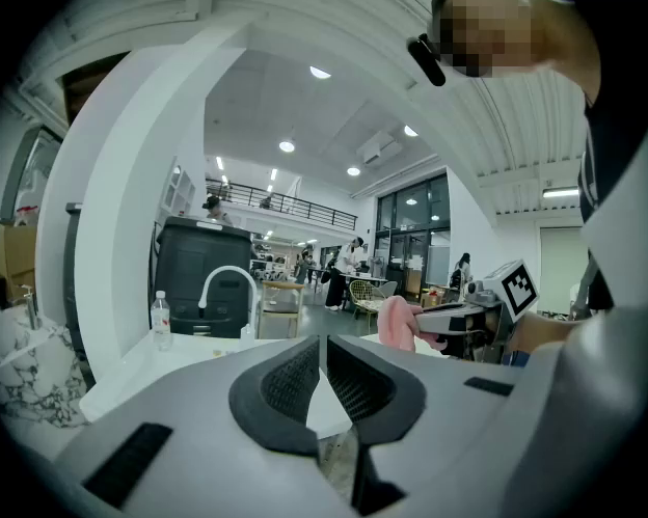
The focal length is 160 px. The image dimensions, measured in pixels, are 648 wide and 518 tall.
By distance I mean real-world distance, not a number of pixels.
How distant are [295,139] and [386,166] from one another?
342.9cm

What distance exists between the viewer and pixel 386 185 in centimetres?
569.7

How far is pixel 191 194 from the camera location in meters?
2.067

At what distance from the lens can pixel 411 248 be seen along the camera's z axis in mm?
4903

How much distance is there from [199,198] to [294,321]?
119.65 inches

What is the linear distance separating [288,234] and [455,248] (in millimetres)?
5619

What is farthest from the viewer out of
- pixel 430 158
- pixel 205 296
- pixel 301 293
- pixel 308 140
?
pixel 308 140

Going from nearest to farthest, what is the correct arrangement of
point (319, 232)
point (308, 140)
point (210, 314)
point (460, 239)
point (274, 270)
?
point (210, 314) → point (460, 239) → point (308, 140) → point (274, 270) → point (319, 232)

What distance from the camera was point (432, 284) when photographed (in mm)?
4102

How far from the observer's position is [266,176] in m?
5.492

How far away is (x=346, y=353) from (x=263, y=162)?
647.0cm

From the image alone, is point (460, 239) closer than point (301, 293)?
No

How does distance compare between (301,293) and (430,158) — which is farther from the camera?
(430,158)

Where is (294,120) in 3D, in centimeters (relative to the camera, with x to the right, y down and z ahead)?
(-83.8, -398.0, 361.4)

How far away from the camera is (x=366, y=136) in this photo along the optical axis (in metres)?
4.118

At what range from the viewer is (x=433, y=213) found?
4384 mm

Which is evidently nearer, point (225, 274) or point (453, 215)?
point (225, 274)

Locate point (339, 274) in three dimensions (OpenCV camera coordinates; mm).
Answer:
(303, 313, 3119)

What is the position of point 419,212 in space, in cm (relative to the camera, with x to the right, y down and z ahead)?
(329.1, -162.5, 485.4)

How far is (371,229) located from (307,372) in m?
6.861

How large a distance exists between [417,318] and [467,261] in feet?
11.628

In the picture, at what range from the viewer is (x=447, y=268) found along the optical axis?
12.494ft

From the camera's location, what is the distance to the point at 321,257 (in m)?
6.545
